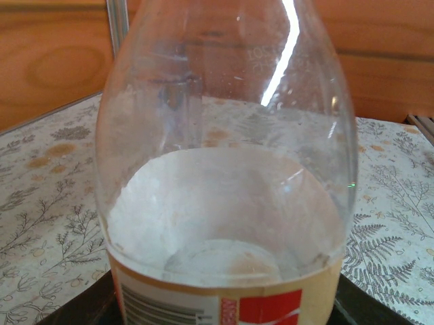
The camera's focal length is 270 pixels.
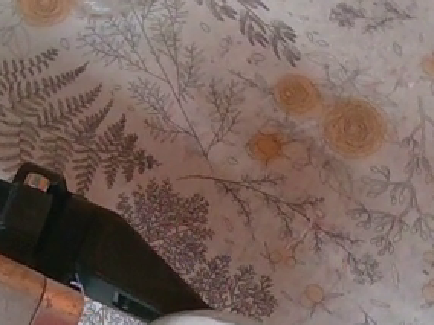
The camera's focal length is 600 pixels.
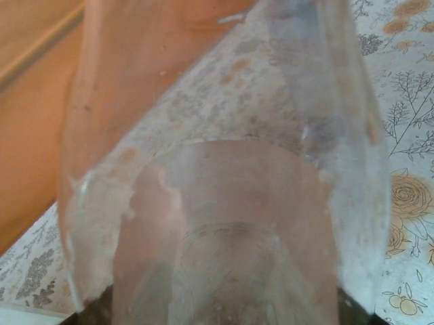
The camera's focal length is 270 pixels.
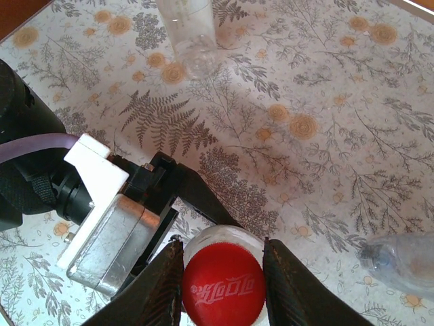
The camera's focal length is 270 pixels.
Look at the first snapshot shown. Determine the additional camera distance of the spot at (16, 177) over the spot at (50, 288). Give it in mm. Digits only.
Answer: 123
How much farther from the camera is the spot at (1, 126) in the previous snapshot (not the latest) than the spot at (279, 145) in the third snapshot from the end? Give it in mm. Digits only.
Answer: 67
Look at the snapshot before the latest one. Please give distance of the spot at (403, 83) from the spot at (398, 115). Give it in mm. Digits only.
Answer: 49
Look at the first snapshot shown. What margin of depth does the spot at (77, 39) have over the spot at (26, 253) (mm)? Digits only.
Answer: 359
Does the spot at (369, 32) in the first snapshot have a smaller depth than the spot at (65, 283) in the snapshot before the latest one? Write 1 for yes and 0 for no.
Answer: 0
